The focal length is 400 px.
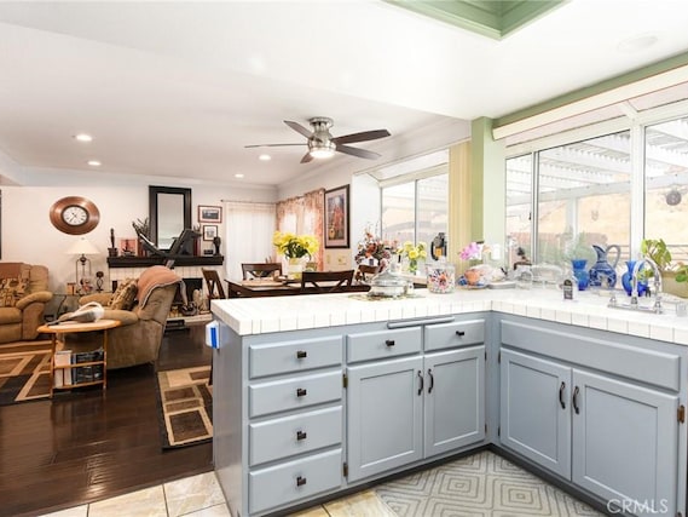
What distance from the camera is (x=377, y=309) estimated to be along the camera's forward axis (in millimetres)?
1965

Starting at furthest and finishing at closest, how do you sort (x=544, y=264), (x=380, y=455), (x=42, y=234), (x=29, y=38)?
(x=42, y=234)
(x=544, y=264)
(x=29, y=38)
(x=380, y=455)

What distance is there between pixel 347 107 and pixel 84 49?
6.35 ft

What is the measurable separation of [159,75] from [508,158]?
2.82m

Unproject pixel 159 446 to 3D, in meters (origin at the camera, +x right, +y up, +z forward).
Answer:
(-1.16, -1.17, 2.50)

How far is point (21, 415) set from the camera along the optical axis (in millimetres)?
2931

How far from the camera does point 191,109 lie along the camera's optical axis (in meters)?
3.58

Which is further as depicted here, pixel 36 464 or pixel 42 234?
pixel 42 234

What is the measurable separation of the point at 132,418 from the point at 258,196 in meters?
5.50

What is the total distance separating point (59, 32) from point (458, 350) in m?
2.56

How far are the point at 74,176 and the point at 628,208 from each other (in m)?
7.39

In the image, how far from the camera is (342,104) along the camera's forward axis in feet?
11.3

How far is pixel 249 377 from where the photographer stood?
1661 millimetres

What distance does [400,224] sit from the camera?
5063 mm

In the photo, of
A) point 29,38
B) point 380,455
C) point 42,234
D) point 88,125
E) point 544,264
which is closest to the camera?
point 380,455

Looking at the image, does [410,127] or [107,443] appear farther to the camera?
[410,127]

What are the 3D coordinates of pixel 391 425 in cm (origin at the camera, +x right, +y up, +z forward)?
(24, -84, 200)

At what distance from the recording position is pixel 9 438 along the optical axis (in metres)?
2.58

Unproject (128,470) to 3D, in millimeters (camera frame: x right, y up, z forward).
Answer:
(-1199, -1179, 2226)

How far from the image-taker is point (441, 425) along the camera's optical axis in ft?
7.09

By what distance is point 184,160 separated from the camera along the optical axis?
5678mm

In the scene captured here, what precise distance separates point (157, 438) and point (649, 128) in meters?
3.71
